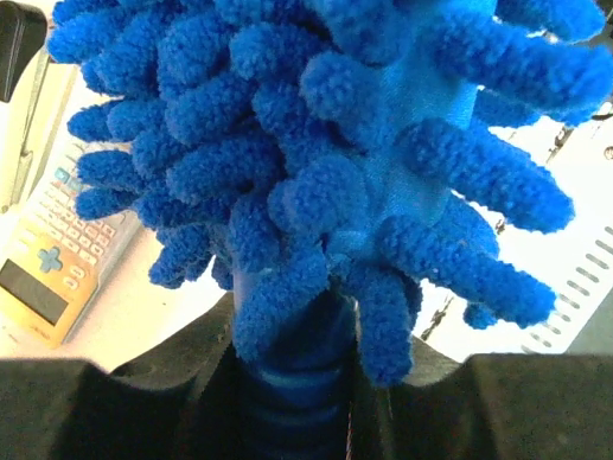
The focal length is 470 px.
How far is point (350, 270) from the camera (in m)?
0.07
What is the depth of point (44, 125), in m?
0.34
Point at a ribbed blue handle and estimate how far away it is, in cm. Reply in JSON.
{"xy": [294, 391], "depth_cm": 8.9}
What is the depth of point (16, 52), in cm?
29.7
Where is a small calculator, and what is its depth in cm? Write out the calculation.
Location: (59, 257)
Opposite edges: (22, 216), (109, 272)
Span in pixels = sqrt((109 - 22)**2 + (272 - 216)**2) = 103 px
Real span ~ 7.8 cm
Distance from the camera = focal length * real span / span in pixels = 470 * 7.8 / 103 = 35.6 cm
